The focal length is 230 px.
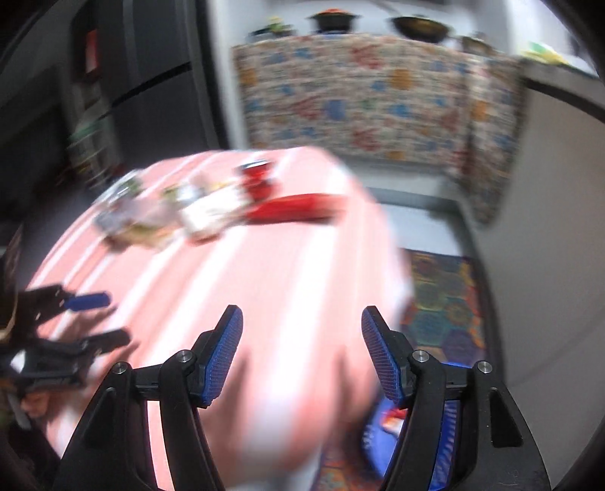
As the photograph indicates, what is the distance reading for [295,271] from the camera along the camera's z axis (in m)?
0.224

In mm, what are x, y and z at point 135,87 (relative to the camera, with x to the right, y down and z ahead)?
(-917, -900, 804)

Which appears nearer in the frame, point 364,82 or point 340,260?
point 340,260

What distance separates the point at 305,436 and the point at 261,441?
0.030m

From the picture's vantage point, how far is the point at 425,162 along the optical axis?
846mm

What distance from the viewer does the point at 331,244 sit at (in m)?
0.245

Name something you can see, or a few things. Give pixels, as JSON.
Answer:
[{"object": "blue basket", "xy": [382, 442]}]

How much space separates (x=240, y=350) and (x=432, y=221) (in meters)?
1.080

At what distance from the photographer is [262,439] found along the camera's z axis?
11.7 centimetres

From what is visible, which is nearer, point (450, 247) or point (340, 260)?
point (340, 260)

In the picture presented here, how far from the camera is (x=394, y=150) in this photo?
85.3cm

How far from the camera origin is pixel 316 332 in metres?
0.176

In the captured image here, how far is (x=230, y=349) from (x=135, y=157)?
64.56 inches

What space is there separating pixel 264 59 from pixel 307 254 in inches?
35.87

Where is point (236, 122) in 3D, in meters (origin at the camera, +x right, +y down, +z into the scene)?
(-0.290, -0.570, 0.909)

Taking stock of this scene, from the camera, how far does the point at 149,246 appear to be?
26.9 centimetres

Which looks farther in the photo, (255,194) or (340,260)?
(255,194)

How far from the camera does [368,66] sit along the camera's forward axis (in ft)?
2.076
